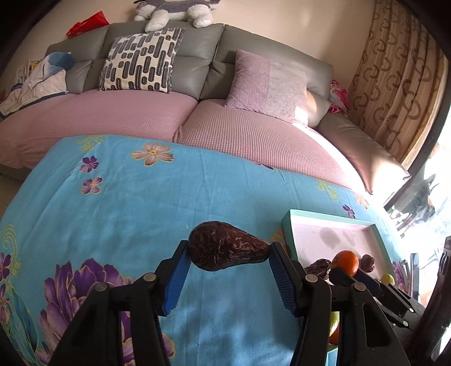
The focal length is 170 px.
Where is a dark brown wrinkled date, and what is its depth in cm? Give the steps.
Pixel: (218, 245)
Endpoints: (189, 250), (257, 237)
Size in pixels = √((257 - 189)² + (250 - 237)²) = 69 px
True size ≈ 4.4 cm
Distance from the camera = focal length × true size / size in pixels = 170 × 4.4 / 69 = 10.8 cm
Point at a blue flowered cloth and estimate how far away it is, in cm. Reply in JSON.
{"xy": [105, 207], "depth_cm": 21.2}
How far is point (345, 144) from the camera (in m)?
0.708
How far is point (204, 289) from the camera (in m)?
0.184
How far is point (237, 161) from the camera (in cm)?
37.9
